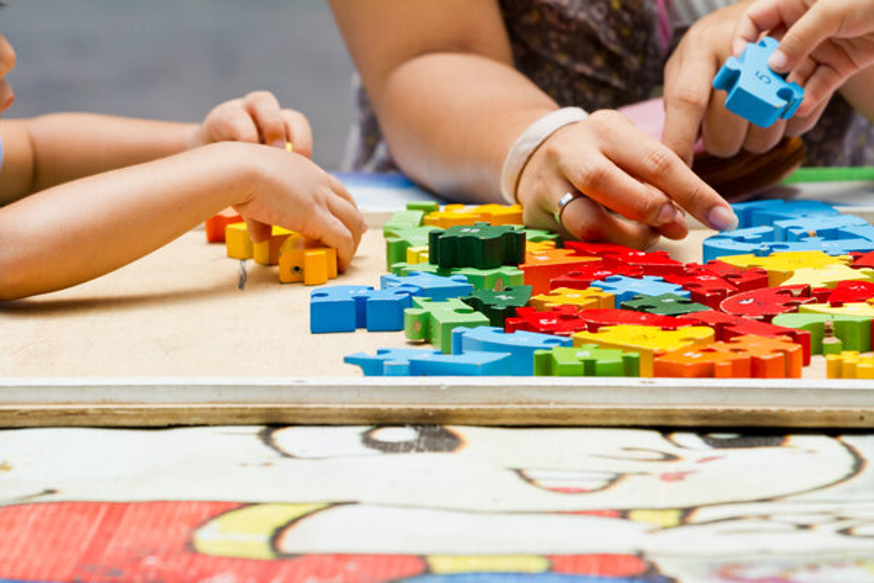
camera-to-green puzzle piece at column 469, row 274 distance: 27.0 inches.
